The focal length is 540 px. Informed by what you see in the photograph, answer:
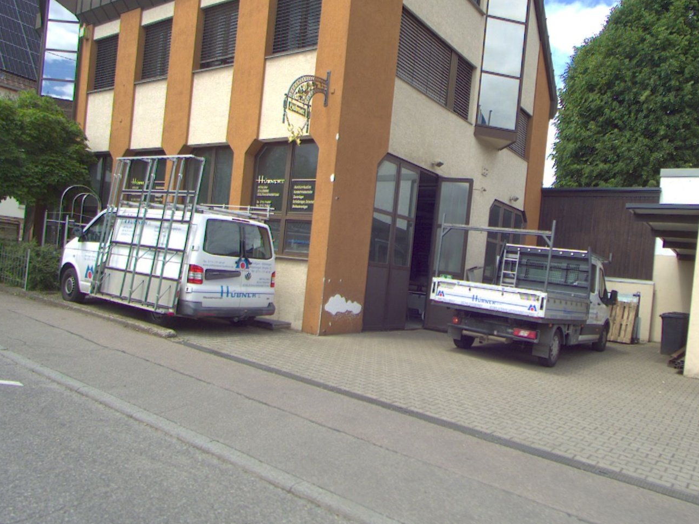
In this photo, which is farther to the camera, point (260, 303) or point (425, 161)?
point (425, 161)

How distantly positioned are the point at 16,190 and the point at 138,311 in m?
4.90

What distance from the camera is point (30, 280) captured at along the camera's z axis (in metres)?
11.7

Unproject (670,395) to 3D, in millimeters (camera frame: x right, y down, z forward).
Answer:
(5130, 2058, 8080)

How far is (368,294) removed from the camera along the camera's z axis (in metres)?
11.2

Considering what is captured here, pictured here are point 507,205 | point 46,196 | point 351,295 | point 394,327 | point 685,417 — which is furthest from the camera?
point 507,205

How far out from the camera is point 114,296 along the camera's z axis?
31.2 ft

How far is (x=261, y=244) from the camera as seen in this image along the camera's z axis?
9.75 m

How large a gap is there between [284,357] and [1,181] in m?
9.07

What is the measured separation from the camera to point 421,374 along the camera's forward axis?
24.8 ft

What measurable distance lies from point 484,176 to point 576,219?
16.2 feet

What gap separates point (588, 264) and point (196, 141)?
9.17m

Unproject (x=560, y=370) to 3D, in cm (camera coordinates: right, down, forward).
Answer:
(382, 188, 934)

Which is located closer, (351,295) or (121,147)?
(351,295)

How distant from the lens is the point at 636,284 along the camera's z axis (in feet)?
53.3

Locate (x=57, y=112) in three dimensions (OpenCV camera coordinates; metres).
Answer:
(-7.68, -3.79, 15.19)

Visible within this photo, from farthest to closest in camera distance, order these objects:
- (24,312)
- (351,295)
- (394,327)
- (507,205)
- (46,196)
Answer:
(507,205) > (46,196) > (394,327) > (351,295) > (24,312)

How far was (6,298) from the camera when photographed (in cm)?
1070

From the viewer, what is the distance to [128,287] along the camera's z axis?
9.36m

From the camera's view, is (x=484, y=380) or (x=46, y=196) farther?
(x=46, y=196)

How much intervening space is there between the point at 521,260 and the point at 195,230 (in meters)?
6.92

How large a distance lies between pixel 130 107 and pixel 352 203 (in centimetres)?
766

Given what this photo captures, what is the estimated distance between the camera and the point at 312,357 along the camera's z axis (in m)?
7.90
